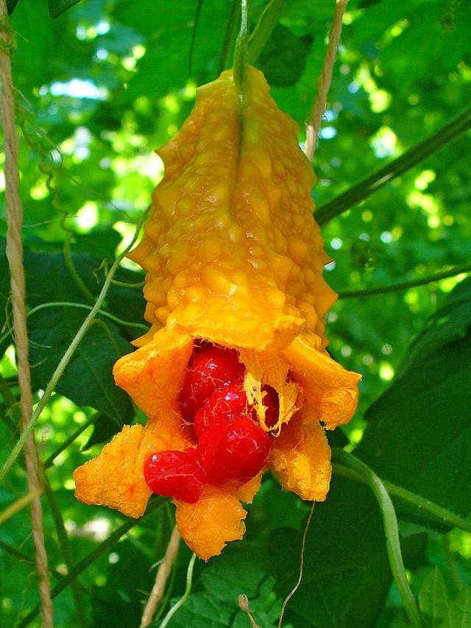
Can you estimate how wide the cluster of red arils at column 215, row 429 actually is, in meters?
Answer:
0.020 meters
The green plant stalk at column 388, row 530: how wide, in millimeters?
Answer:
3 millimeters
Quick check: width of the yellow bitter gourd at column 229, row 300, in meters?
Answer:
0.038 meters
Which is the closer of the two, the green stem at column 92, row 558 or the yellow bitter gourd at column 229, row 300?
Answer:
The yellow bitter gourd
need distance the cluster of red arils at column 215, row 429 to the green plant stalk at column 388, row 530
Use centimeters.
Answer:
5.3 centimeters
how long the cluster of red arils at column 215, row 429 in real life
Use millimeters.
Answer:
32 millimeters
